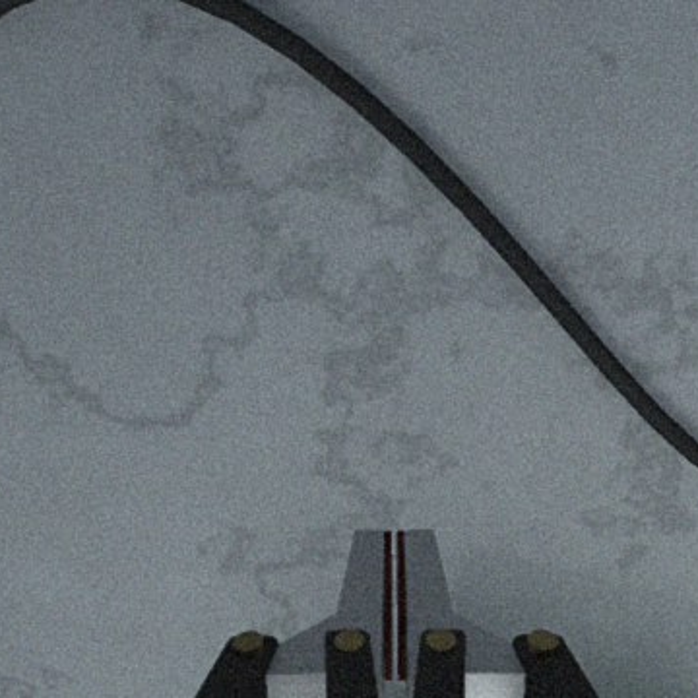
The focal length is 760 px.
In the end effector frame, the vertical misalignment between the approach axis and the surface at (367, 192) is 2.3 in up.
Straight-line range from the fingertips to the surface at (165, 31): 6.3 in.
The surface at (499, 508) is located 5.1 in from the end effector's fingertips.
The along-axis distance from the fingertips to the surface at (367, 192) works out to 4.2 in.
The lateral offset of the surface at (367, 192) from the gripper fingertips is 0.3 in left.
